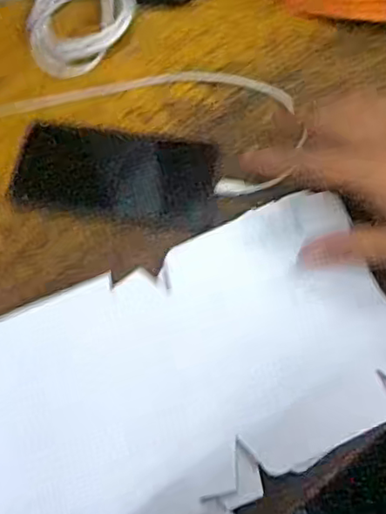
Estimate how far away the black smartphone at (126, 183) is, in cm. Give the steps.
Edges: (13, 172), (218, 199)
Actual span across the line of sight ~ 16.6 cm
Span in the image = sqrt((218 - 13)**2 + (199 - 172)**2) = 207 px
Focal length ~ 610 px
Depth = focal length * actual span / span in the image = 610 * 16.6 / 207 = 48.9 cm
